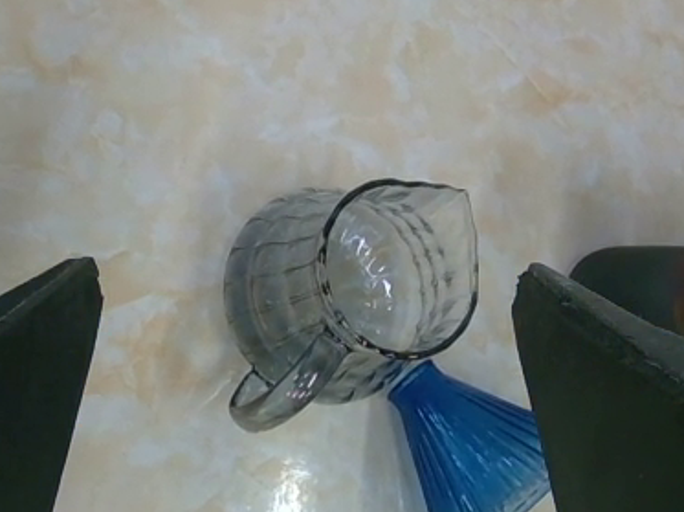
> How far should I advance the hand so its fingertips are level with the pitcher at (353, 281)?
Close to 0.123 meters.
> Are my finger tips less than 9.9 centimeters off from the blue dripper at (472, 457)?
No.
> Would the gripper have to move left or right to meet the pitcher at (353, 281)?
Right for the pitcher at (353, 281).
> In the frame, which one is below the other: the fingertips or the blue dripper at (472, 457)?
In the frame, the blue dripper at (472, 457) is below the fingertips.
